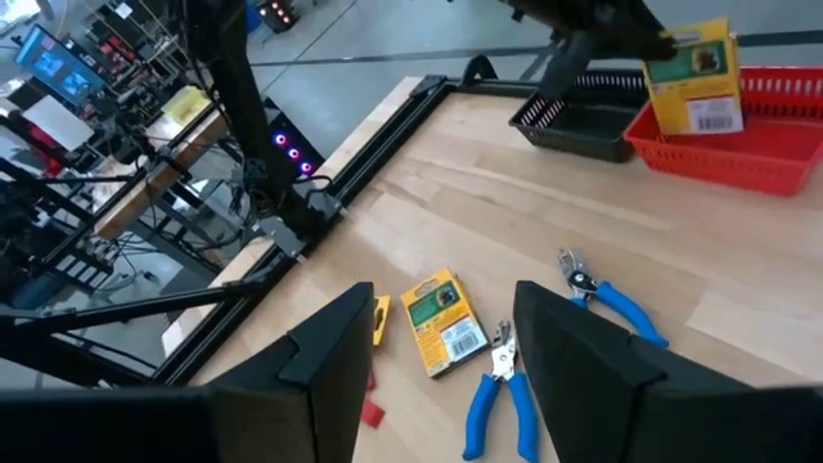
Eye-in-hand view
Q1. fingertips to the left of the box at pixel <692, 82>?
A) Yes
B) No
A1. A

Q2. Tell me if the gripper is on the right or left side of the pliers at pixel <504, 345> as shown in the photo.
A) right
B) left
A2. B

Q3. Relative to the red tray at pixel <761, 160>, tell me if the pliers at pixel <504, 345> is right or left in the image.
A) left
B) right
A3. A

